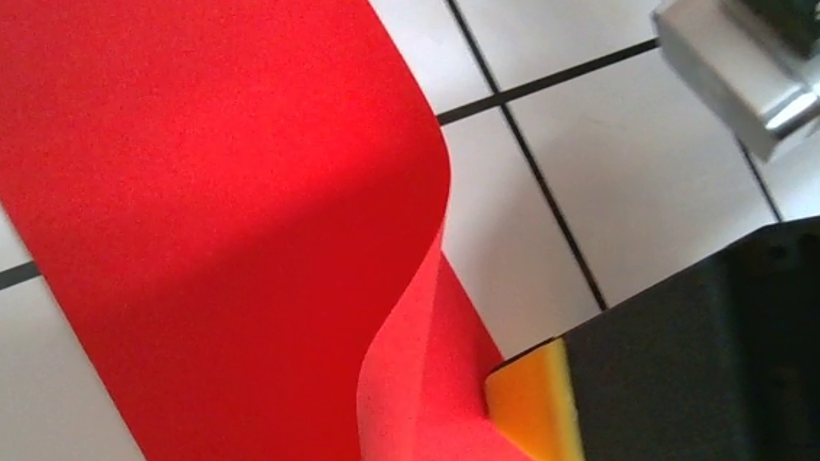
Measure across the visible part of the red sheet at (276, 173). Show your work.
Physical size ≈ 11.9 cm
Endpoints: (57, 298), (419, 93)
Size in pixels = √((419 − 57)² + (298 − 93)²) = 416 px
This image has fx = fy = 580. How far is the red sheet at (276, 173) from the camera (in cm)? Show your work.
Distance from the camera = focal length × physical size ÷ size in pixels = 580 × 11.9 ÷ 416 = 16.6 cm
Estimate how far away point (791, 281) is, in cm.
11.2
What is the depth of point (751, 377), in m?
0.113
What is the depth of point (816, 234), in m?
0.109
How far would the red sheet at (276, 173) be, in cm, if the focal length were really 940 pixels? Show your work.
Distance from the camera = focal length × physical size ÷ size in pixels = 940 × 11.9 ÷ 416 = 26.9 cm
